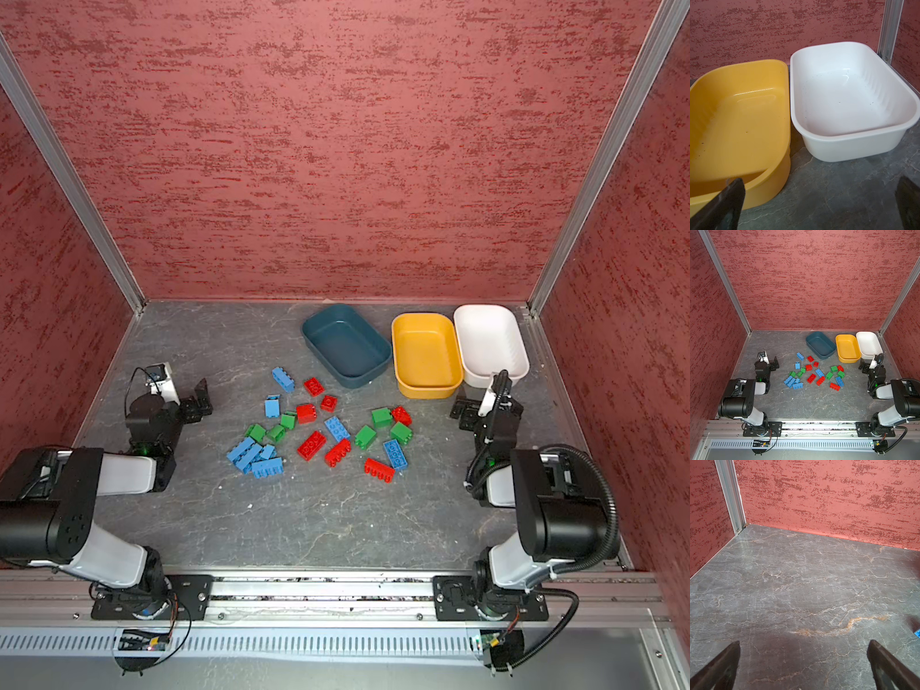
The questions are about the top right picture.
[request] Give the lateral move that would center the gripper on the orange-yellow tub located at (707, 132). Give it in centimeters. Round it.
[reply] 18cm left
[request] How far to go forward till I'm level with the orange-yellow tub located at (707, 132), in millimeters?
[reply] 150mm
